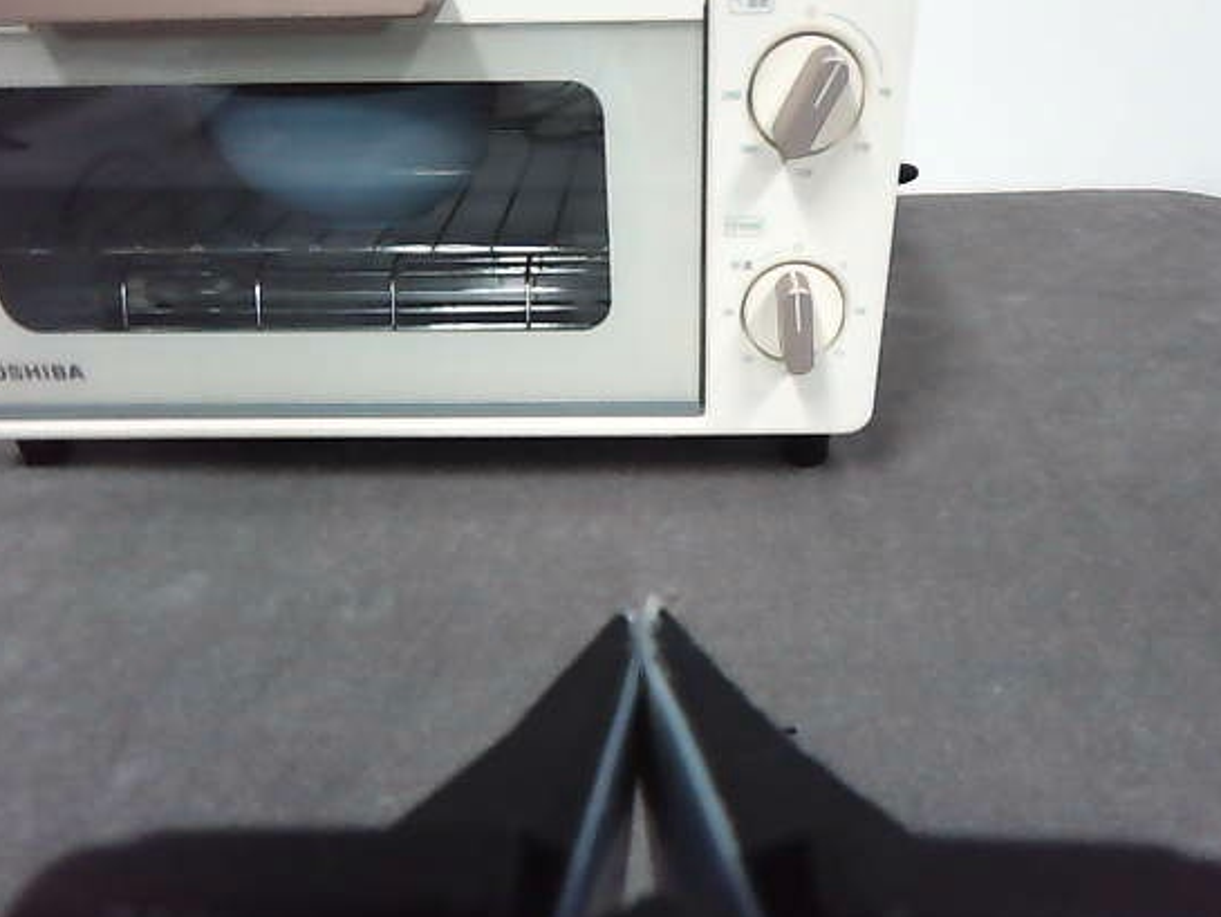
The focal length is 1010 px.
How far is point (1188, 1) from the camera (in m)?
0.687
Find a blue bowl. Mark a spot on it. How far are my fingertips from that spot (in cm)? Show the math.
Where the fingertips would meet: pixel (648, 636), depth ≈ 13.4 cm
Blue bowl: pixel (395, 131), depth ≈ 33.5 cm
Ahead = object depth - fingertip depth = 33.5 - 13.4 = 20.1 cm
Right of the fingertips ≈ -8.4 cm
Down from the fingertips ≈ -12.8 cm
Total distance = √(ahead² + right² + down²) = √(20.1² + (-8.4)² + (-12.8)²) = 25.3 cm
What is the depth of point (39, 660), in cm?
31.9
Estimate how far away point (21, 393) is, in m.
0.382
